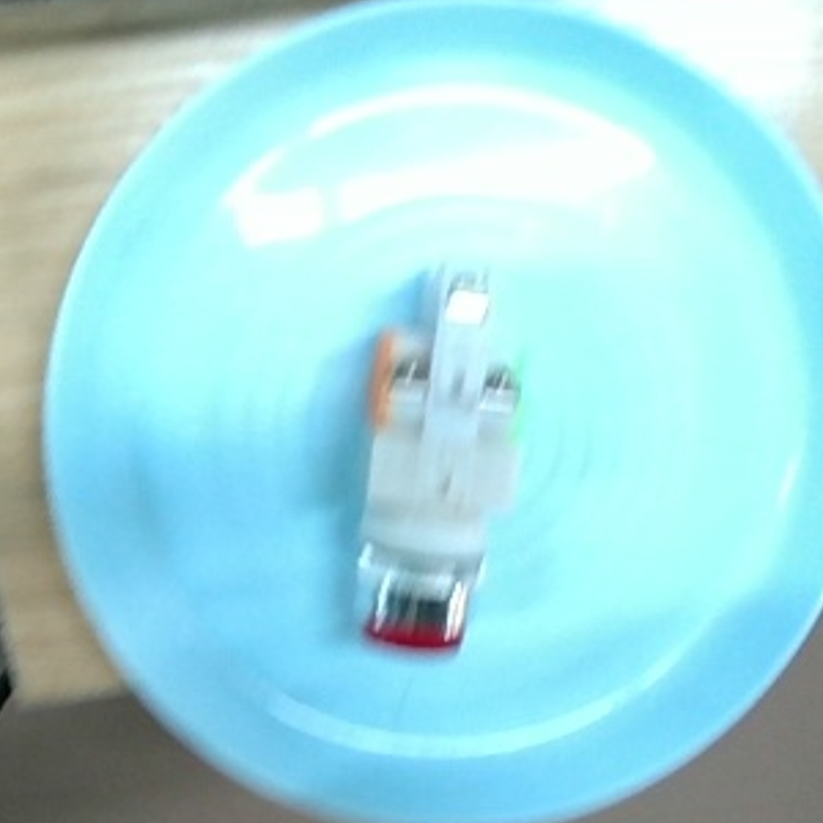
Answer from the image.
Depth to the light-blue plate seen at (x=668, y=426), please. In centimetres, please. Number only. 25.5
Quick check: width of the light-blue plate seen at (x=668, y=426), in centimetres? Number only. 18.3
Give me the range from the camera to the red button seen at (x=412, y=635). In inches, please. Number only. 9.0
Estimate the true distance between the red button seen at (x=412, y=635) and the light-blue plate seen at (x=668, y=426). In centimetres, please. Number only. 8.2
